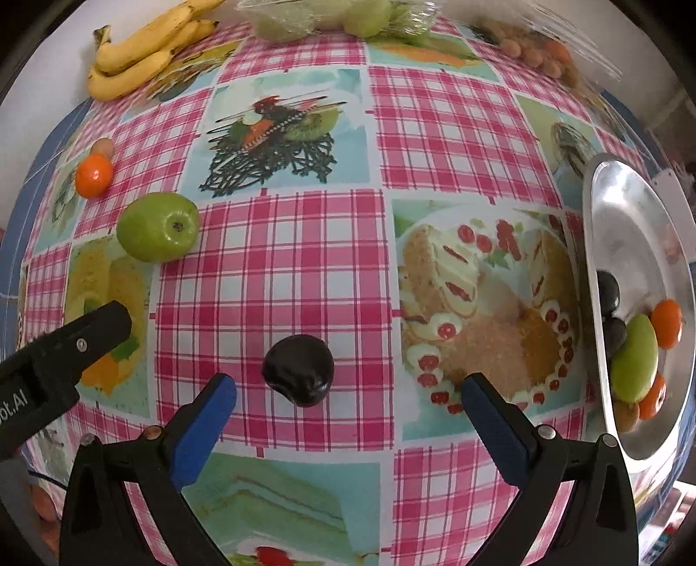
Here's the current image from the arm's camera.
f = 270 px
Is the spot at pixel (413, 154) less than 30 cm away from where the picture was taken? yes
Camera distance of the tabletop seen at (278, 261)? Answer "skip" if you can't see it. 12.0 cm
